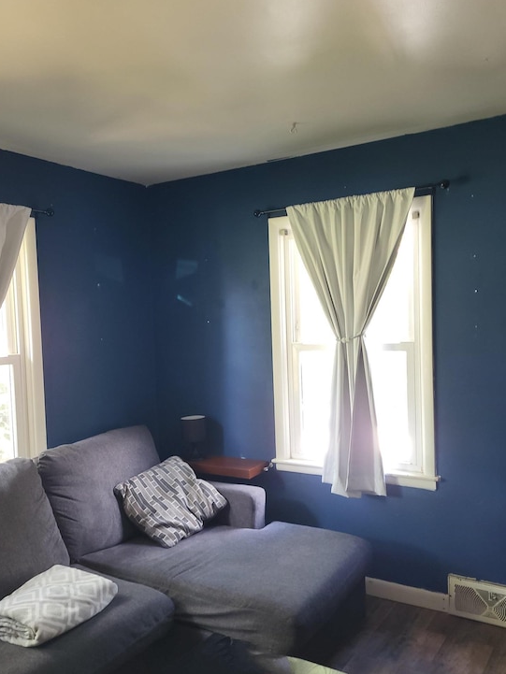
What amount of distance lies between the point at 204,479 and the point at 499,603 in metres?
1.77

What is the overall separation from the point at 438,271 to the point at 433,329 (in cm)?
29

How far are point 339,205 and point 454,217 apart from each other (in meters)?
0.59

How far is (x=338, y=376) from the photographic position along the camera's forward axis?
3235 millimetres

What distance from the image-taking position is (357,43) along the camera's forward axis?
2060mm

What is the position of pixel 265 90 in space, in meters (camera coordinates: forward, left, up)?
(2.44, -0.05, 1.00)

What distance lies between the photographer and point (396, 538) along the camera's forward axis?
10.6 feet

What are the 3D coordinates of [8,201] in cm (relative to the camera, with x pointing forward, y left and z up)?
(309, 127, 70)

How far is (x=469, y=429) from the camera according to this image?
9.87 ft

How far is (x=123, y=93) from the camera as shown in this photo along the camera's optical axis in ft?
7.89

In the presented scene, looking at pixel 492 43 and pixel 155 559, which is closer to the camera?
pixel 492 43

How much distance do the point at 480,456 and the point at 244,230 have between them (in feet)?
6.04

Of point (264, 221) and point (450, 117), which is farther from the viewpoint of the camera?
point (264, 221)

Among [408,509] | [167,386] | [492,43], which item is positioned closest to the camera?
[492,43]

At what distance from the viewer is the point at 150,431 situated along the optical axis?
3.91 meters

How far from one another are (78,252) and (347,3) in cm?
218

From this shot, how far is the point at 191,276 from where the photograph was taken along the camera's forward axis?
387 centimetres

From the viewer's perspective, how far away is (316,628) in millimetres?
2396

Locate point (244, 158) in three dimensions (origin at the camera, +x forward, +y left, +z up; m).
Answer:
(3.45, 0.05, 1.03)

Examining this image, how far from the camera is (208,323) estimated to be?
3.82m

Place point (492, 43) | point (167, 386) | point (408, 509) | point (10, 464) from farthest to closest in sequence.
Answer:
point (167, 386) > point (408, 509) > point (10, 464) > point (492, 43)

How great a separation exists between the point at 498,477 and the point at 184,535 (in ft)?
5.21

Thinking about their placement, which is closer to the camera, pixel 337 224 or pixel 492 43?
pixel 492 43
